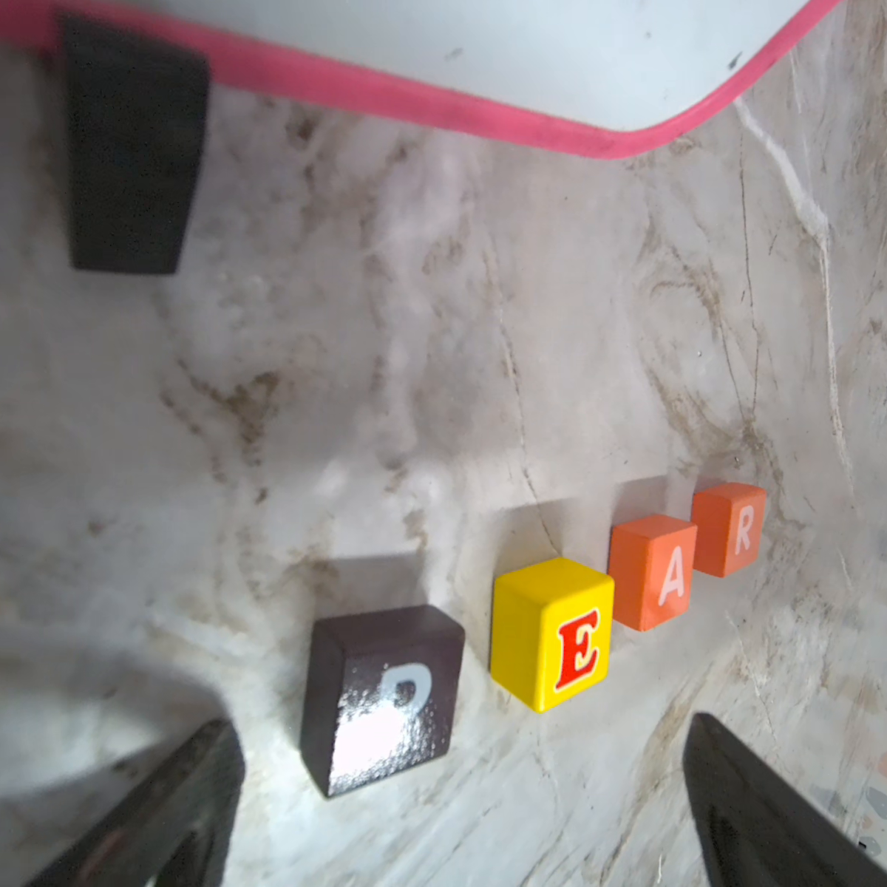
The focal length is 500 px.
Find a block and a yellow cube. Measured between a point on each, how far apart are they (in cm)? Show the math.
Block: pixel (383, 673), depth ≈ 9.8 cm
Yellow cube: pixel (551, 641), depth ≈ 12.2 cm
Offset in the image plane ≈ 3.7 cm
Depth offset = 12.2 - 9.8 = 2.4 cm
Straight-line distance = sqrt(offset in the image plane^2 + depth offset^2) = sqrt(3.7^2 + 2.4^2) = 4.4 cm
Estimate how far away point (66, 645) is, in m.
0.078
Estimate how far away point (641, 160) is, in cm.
14.4
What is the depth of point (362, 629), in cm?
10.3
